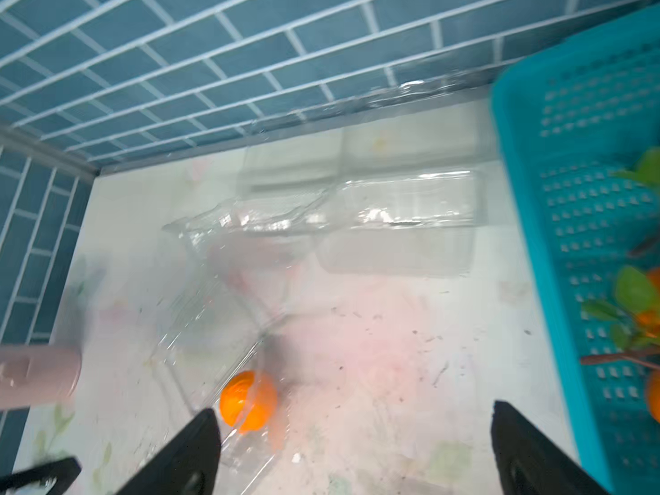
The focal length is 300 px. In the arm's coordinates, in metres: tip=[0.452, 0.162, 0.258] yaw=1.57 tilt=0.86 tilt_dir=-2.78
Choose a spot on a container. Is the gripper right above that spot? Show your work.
Container: at (606, 96)
Where the gripper would land: (439, 373)
Error right in the picture ~ 0.168 m
Error up in the picture ~ 0.221 m
Picture right, in the arm's axes = (cos(yaw), sin(yaw)) = (cos(1.57), sin(1.57)) = (0.001, 1.000)
Picture up, in the arm's axes = (-sin(yaw), cos(yaw)) = (-1.000, 0.001)
Move = error right * picture right + error up * picture up = 0.168 * (0.001, 1.000) + 0.221 * (-1.000, 0.001) = (-0.221, 0.168) m
New position = tip + move = (0.452, 0.162) + (-0.221, 0.168) = (0.231, 0.330) m
Distance to move = sqrt((-0.221)**2 + 0.168**2) = 0.278 m
Lined up (within 0.02 m)? 0.278 >= 0.02, so no
